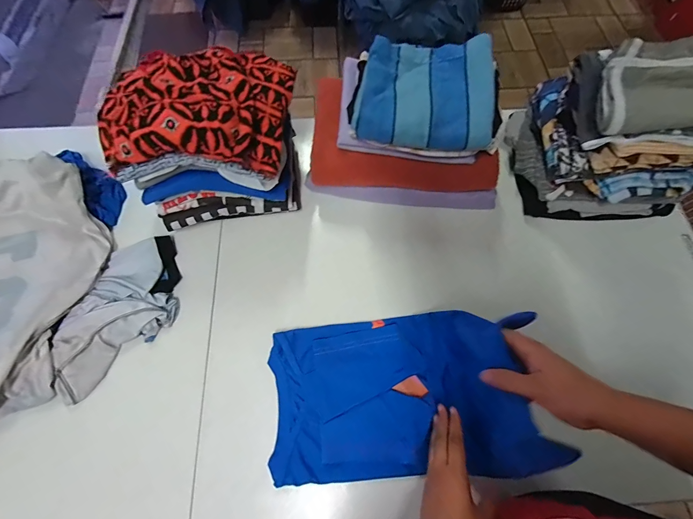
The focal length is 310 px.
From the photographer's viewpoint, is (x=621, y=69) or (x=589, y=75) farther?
(x=589, y=75)

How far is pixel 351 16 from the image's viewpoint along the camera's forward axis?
143.1cm

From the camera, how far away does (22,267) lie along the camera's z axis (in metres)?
0.56

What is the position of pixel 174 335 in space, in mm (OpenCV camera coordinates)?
(-293, 130, 522)

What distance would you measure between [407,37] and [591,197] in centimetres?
122.1

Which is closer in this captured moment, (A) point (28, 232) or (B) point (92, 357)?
(B) point (92, 357)

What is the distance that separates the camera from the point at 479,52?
0.48 m

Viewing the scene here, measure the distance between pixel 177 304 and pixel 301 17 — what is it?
204.5 cm

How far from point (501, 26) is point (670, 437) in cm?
242.4

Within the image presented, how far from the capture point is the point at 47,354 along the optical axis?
0.47 m

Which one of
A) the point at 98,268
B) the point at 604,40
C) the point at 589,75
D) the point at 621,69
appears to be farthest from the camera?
the point at 604,40

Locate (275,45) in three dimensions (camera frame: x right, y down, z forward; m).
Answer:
(-0.427, -1.293, 1.857)

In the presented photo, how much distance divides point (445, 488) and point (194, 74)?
62.8cm

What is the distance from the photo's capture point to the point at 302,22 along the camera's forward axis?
1.90 m

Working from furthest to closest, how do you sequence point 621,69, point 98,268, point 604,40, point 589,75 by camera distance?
point 604,40
point 98,268
point 589,75
point 621,69

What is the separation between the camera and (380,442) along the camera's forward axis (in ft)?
1.50

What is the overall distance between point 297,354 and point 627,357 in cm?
55.8

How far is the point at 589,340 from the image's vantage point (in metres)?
0.53

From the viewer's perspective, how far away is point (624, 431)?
285mm

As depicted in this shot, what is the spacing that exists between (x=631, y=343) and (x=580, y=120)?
1.276 feet

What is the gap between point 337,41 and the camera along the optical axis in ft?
6.18

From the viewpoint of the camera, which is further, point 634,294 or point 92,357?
point 634,294

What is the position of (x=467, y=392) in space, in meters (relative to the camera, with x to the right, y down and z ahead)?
(0.177, 0.194, 0.447)
